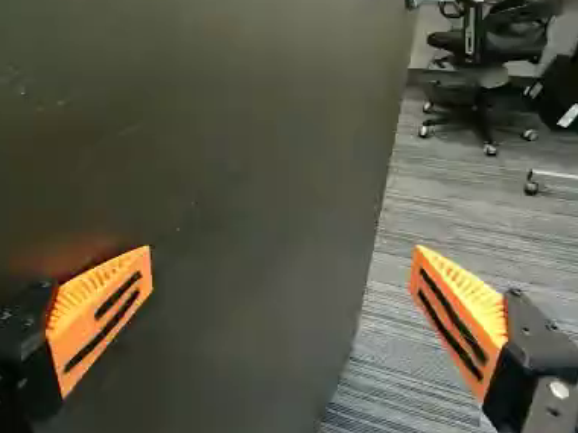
The spot at pixel (443, 225) — depth? Use a full sentence.
=> Measured from the camera, the spot at pixel (443, 225) is 160 centimeters away.
How far does the spot at pixel (450, 239) lie from the point of view of this shot? Use a full sentence.
=> The scene depth at the spot at pixel (450, 239) is 154 centimeters.
Compared with the spot at pixel (460, 401), is the spot at pixel (450, 298) farther from the camera? (yes/no)
=> No
How far would I have to move to get from the spot at pixel (393, 236) to the spot at pixel (476, 14) in a straight line? Use a full sentence.
=> Between the spot at pixel (393, 236) and the spot at pixel (476, 14), the distance is 117 centimeters.
What distance separates the spot at pixel (393, 236) from the camera? Use a full sentence.
=> The z-distance from the camera to the spot at pixel (393, 236) is 155 centimeters.
What is the true 3D distance from the spot at pixel (450, 239) to the spot at pixel (450, 298)? Use a full sentence.
=> Going straight from the spot at pixel (450, 239) to the spot at pixel (450, 298) covers 151 centimeters.
Is distance camera to the spot at pixel (391, 395) smaller than 79 centimeters? (yes/no)
=> No
